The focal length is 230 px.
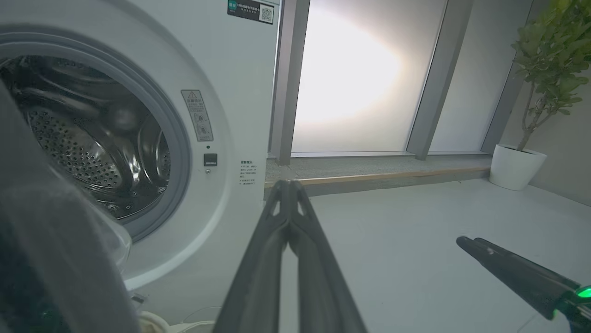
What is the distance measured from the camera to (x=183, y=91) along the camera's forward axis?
1.106 ft

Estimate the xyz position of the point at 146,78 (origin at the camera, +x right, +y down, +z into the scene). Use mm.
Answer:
(-205, -115, 315)

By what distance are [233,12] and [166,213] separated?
1.100 ft

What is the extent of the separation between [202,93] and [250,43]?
0.340ft

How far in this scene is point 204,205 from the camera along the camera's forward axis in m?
0.407

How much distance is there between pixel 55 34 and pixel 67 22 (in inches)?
0.82

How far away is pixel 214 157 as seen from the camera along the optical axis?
38.6 cm

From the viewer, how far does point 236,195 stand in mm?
407

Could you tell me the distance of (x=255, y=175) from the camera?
407 mm

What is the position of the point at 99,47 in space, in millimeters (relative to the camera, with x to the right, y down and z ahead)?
(-247, -144, 281)

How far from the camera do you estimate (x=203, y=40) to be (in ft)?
1.023

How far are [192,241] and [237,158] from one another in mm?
181

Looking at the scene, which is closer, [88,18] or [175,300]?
[88,18]

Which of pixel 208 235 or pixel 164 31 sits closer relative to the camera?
pixel 164 31

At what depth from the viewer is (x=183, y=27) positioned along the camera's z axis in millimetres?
298

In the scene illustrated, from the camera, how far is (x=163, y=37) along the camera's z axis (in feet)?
0.985

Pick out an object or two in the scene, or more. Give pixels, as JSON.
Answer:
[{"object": "drum", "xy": [82, 139]}]
